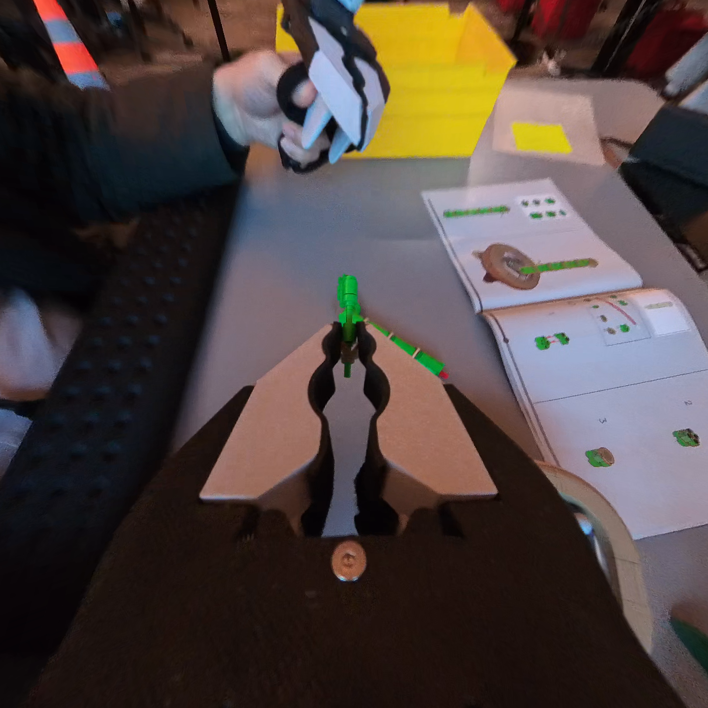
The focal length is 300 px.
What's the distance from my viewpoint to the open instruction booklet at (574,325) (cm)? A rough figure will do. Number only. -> 26
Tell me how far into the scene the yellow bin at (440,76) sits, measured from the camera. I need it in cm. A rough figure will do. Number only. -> 33
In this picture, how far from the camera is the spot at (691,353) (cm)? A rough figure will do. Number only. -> 26
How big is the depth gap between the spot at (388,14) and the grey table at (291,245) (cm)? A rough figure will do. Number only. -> 10
